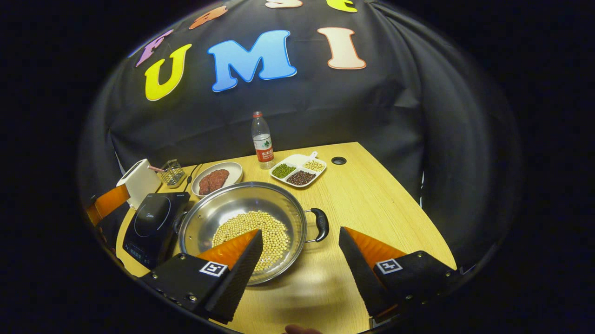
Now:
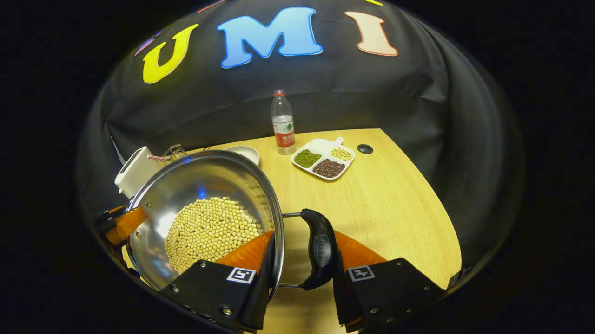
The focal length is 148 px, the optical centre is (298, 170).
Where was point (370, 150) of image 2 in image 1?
[343, 161]
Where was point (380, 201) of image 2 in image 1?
[348, 204]
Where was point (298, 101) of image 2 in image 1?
[277, 121]
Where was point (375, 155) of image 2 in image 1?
[348, 165]
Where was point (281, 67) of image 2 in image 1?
[262, 89]
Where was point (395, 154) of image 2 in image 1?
[368, 163]
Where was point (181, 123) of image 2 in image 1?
[178, 140]
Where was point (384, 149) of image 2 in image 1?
[358, 159]
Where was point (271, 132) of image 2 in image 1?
[254, 150]
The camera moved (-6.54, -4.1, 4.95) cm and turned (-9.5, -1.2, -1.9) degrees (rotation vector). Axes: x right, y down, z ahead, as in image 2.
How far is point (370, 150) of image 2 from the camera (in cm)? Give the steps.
Same point in image 1: (343, 161)
Lens distortion: too large to triangulate
Depth by eye: about 45.7 cm
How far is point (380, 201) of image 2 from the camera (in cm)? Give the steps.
Same point in image 1: (348, 204)
Lens distortion: too large to triangulate
Depth by eye: about 30.4 cm
